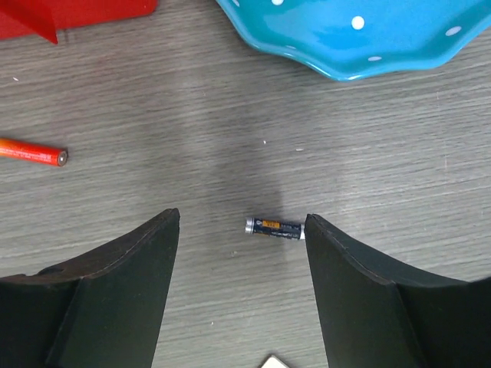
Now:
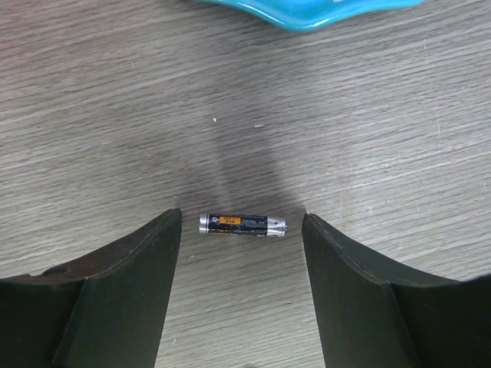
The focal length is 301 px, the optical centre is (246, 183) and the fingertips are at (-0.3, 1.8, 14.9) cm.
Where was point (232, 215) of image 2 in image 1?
[272, 220]
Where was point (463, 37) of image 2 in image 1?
[469, 92]
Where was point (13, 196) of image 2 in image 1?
[96, 190]
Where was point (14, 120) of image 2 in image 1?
[106, 130]
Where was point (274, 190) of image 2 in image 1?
[307, 203]
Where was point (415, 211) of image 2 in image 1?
[422, 230]
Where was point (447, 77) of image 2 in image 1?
[454, 123]
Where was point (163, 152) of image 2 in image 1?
[220, 164]
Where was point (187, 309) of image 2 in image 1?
[225, 297]
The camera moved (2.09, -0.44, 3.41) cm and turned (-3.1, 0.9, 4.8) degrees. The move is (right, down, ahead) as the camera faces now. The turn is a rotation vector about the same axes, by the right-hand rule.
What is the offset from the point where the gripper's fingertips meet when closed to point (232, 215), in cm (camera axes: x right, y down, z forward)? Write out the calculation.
In image 1: (272, 220)
Lens distortion: small
Corrected for the turn = (272, 220) rotated by (3.1, -0.9, -4.8) degrees = (269, 201)
Shift in x = 269 - 232 = 37 px
Pixels from centre = 269 - 246 = 23 px
Depth = (focal length · move right - pixels from centre · move ahead) / shift = (301 · 2.09 - 23 · 3.41) / 37 = (629.09 - 78.43) / 37 = 550.66 / 37 = 14.9 cm
Right of the camera = (x - centre x) · depth / focal length = (232 - 246) · 14.9 / 301 = -0.7 cm
Down from the camera = (y - centre y) · depth / focal length = (215 - 183) · 14.9 / 301 = 1.6 cm
Offset = (right, down, depth) - fingertips = (-0.7, 1.6, 14.9) - (-0.3, 1.8, 14.9) = (-0.4, -0.2, 0.0) cm
Between the fingers? yes
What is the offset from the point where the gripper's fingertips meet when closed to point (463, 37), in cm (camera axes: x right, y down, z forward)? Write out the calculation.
In image 1: (469, 92)
Lens distortion: small
Corrected for the turn = (469, 92) rotated by (3.1, -0.9, -4.8) degrees = (457, 57)
Shift in y = 57 - 37 = 20 px
Pixels from centre = 57 - 183 = -126 px
Depth = (focal length · move down - pixels from centre · move ahead) / shift = (301 · (-0.44) - (-126) · 3.41) / 20 = (-132.44 - (-429.66)) / 20 = 297.22 / 20 = 14.9 cm
Right of the camera ≈ 10.9 cm
Down from the camera ≈ -7.4 cm
Offset = (right, down, depth) - fingertips = (10.9, -7.4, 14.9) - (-0.3, 1.8, 14.9) = (11.2, -9.2, 0.0) cm
Between the fingers? no
